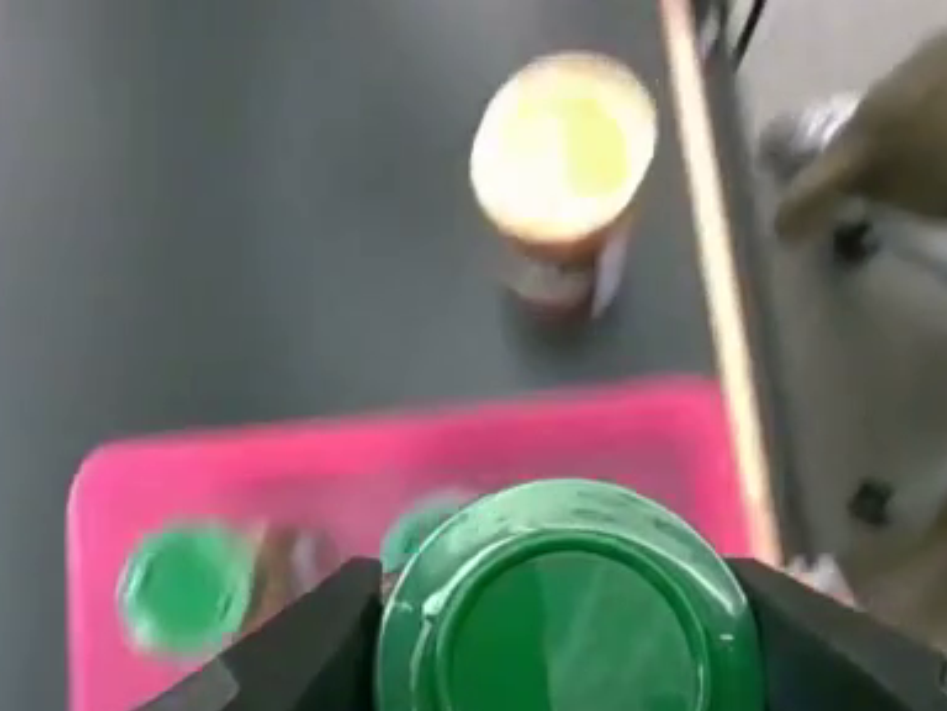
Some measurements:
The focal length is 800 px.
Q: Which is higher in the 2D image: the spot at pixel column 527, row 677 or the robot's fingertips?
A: The robot's fingertips.
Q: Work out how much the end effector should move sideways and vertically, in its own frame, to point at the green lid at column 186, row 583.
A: Left: 109 millimetres and down: 75 millimetres.
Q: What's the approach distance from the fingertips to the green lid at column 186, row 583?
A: About 135 millimetres.
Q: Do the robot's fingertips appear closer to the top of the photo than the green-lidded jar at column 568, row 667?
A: Yes.
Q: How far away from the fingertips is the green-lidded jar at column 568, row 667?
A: About 21 millimetres.
